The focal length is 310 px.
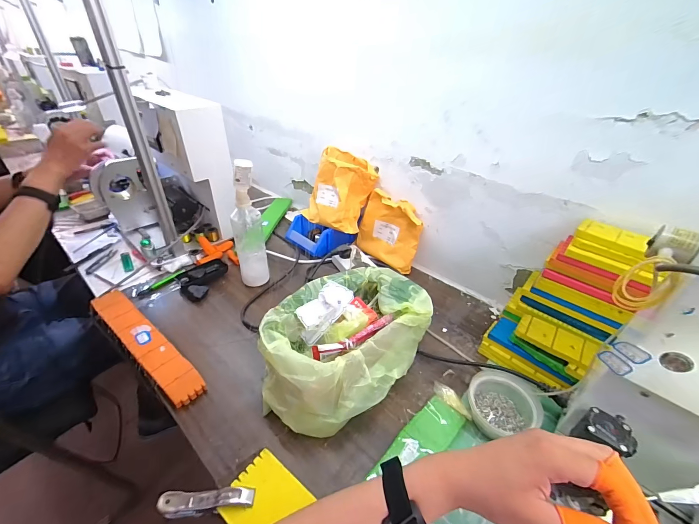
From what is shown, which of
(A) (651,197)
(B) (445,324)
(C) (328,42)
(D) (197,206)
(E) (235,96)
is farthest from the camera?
(E) (235,96)

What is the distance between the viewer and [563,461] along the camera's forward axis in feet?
0.840

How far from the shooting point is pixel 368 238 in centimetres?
81.1

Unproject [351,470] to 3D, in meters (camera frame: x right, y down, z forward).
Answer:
(0.003, 0.280, 0.414)

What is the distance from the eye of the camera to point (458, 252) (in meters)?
0.700

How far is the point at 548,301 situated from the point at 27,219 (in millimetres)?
950

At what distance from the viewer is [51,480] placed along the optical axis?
3.493ft

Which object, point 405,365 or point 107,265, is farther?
point 107,265

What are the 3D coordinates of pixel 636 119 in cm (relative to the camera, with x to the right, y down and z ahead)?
(40.2, -19.9, 43.2)

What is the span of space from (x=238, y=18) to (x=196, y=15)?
0.528 feet

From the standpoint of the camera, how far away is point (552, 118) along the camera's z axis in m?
0.491

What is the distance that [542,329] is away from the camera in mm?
512

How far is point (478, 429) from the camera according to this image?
0.455m

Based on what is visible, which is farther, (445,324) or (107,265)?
(107,265)

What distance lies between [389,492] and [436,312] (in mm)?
414

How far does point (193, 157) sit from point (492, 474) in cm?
75.2

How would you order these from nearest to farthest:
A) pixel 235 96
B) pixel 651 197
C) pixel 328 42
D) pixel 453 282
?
1. pixel 651 197
2. pixel 453 282
3. pixel 328 42
4. pixel 235 96

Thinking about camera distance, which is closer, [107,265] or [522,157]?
[522,157]

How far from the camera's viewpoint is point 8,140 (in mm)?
1503

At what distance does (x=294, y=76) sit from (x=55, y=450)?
1232 millimetres

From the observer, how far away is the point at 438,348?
57.6 centimetres

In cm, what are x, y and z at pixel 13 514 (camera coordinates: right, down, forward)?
(-104.2, 78.3, 95.6)

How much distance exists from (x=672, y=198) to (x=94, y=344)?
1146 mm
